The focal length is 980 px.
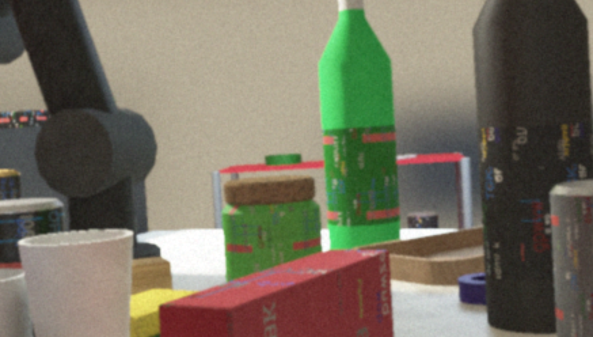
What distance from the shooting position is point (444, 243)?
1148 mm

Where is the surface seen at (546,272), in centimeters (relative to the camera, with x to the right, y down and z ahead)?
(18.5, 7.7, 72.3)

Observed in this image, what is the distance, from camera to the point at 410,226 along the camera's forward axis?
238.5 cm

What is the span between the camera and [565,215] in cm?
56.8

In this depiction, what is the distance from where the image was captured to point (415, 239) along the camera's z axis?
1120 mm

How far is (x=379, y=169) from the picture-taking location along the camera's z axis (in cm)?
114.3

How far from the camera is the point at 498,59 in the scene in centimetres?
72.8

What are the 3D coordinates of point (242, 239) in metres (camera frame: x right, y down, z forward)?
(-0.035, 0.046, 0.634)

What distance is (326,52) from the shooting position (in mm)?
1161

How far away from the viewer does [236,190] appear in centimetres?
63.7

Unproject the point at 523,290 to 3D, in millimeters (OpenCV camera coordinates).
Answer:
(170, 91, 730)

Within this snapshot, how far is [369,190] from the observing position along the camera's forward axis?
1.14 meters
